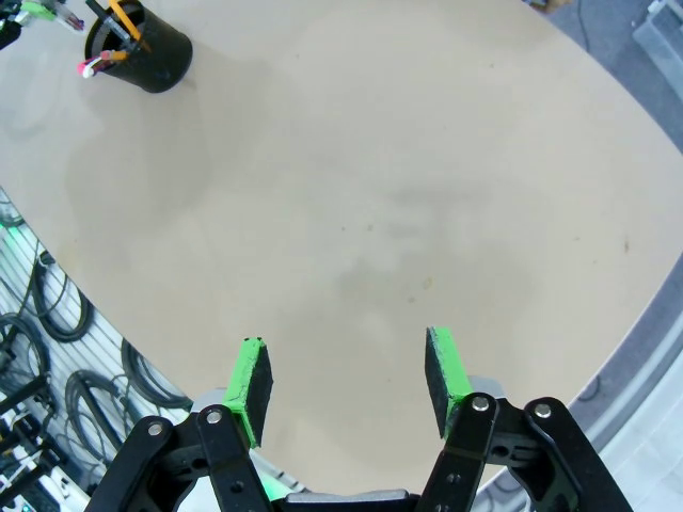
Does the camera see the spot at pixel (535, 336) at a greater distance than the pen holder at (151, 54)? yes
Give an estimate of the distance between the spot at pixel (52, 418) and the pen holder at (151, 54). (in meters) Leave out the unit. 0.776
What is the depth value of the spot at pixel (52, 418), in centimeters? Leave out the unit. 62.8
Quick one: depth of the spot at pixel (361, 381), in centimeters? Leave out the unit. 39.5
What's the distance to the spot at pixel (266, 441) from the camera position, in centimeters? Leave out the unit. 42.1
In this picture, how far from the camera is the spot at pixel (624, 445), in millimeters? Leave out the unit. 1137
